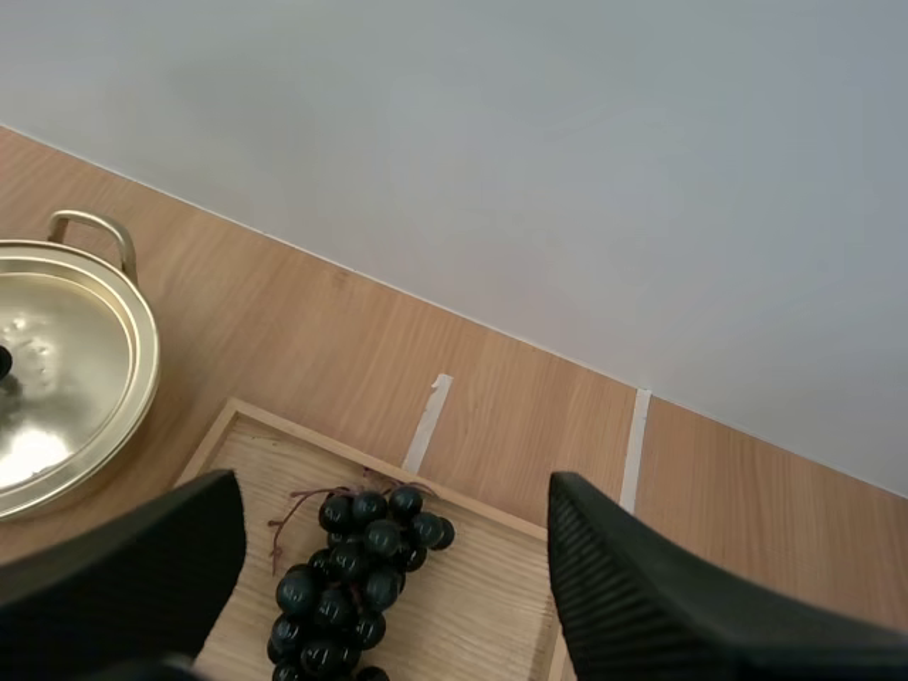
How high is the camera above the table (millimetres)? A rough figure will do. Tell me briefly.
It's 385mm up.
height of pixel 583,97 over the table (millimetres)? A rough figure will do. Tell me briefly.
It's 223mm up.
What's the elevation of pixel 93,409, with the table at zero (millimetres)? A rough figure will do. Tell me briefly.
It's 69mm up.
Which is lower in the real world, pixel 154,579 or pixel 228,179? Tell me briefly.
Pixel 228,179 is lower.
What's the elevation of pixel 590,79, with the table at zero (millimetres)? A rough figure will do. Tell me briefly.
Its height is 233mm.
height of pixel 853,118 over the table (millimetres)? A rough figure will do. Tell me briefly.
It's 264mm up.
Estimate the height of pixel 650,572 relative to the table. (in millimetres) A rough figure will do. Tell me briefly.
Its height is 315mm.
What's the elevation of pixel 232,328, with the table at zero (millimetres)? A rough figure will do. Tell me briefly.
Its height is 0mm.
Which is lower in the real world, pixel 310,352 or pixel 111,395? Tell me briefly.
It's pixel 310,352.
